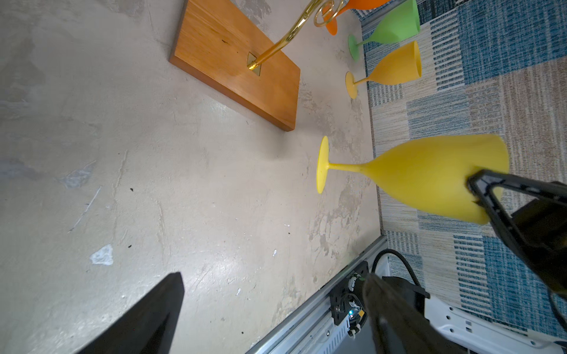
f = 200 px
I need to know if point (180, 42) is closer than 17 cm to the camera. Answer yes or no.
no
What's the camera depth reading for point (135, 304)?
I'd estimate 7.2 cm.
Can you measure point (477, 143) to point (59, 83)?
The distance is about 38.5 cm.
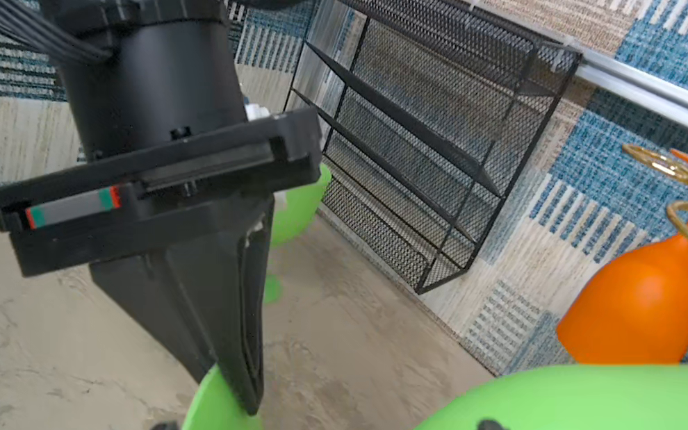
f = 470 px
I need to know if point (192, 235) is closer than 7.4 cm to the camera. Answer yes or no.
no
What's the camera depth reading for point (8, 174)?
I'd estimate 58.2 cm.
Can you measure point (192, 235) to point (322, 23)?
The distance is about 72.7 cm.
